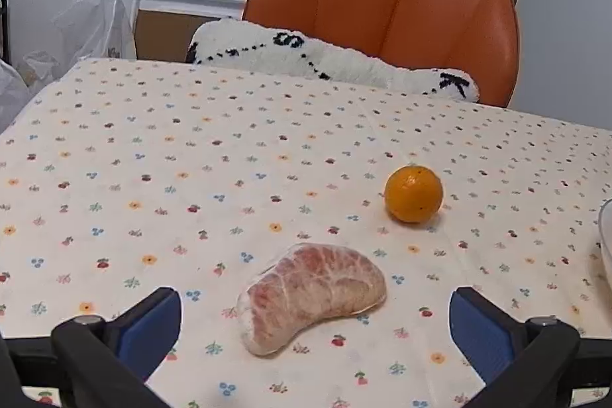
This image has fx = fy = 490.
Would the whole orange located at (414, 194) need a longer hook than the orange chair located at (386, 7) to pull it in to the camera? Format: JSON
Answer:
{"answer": "no"}
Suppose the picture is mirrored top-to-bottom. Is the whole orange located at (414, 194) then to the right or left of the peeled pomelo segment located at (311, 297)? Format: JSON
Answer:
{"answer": "right"}
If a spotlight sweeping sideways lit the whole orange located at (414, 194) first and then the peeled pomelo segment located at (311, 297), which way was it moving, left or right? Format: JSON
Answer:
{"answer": "left"}
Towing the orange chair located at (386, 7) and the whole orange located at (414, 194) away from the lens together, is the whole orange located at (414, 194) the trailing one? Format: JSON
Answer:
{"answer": "yes"}
